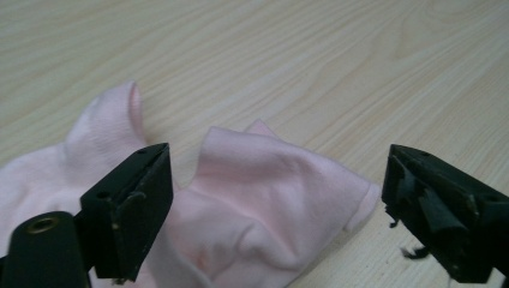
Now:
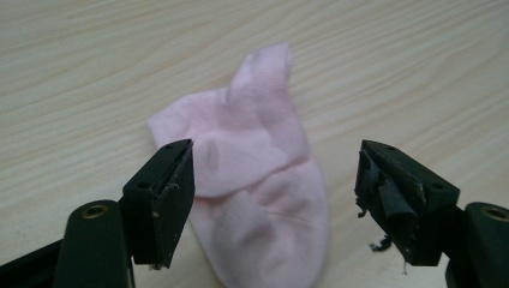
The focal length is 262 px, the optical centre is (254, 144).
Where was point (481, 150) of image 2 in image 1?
[358, 160]
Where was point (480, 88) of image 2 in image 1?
[355, 96]
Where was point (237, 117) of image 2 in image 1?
[83, 172]
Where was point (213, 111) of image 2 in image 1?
[56, 169]
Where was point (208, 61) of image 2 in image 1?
[64, 106]
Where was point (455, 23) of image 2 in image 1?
[330, 33]
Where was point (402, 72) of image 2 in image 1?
[281, 89]
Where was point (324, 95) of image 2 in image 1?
[199, 126]
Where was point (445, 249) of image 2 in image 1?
on the gripper
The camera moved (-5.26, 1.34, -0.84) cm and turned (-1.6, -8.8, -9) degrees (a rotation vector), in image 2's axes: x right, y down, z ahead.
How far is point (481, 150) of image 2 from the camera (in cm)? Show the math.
Match in image 1: (358, 160)
Lens distortion: small
With the camera's turn undone = (358, 160) rotated by (1.6, 8.8, 9) degrees = (404, 174)
Disparity in x = 404 - 481 = -77 px
Pixels from centre = 404 - 254 = 150 px
Depth = (focal length * move right - pixels from centre * move ahead) / disparity = (262 * (-5.26) - 150 * (-0.84)) / (-77) = (-1378.12 - (-126)) / (-77) = -1252.12 / (-77) = 16.3 cm
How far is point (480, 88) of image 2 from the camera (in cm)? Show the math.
Match in image 1: (355, 96)
Lens distortion: small
With the camera's turn undone = (355, 96) rotated by (1.6, 8.8, 9) degrees = (413, 105)
Disparity in x = 413 - 480 = -67 px
Pixels from centre = 413 - 254 = 159 px
Depth = (focal length * move right - pixels from centre * move ahead) / disparity = (262 * (-5.26) - 159 * (-0.84)) / (-67) = (-1378.12 - (-133.56)) / (-67) = -1244.56 / (-67) = 18.6 cm
